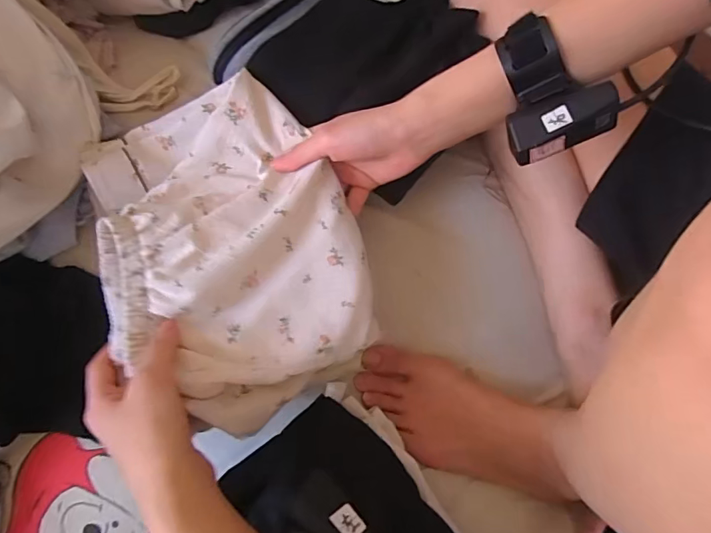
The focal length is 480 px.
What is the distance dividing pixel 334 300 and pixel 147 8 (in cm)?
37.4

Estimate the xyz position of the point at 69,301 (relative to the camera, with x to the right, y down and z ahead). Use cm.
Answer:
(-24.4, 3.0, 41.0)

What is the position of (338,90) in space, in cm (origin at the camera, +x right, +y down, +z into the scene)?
(-1.4, -15.3, 41.7)

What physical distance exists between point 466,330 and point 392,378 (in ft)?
0.288

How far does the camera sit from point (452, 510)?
1.290 feet

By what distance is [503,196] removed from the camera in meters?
0.498

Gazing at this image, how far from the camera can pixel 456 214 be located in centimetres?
47.9

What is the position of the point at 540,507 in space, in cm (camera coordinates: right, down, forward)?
(15.7, 20.5, 40.9)

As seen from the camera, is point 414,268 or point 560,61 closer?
point 560,61

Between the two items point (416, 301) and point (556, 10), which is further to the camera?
point (416, 301)

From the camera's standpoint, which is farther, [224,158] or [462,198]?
[462,198]

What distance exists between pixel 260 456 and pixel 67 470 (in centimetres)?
16.4

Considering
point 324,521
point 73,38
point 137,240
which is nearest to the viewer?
point 324,521

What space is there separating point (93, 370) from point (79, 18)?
394mm

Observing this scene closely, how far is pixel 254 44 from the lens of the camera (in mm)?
414

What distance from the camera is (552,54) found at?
0.320 metres

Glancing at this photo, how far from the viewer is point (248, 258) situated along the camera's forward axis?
35.9 centimetres

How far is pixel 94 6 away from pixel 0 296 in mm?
328

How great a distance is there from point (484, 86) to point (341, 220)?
14.3 centimetres

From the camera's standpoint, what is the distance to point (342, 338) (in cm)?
35.0

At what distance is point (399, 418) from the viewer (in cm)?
42.2

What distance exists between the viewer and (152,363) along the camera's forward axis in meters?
0.303

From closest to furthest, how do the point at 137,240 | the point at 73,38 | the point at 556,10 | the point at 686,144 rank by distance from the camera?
the point at 556,10 → the point at 137,240 → the point at 686,144 → the point at 73,38
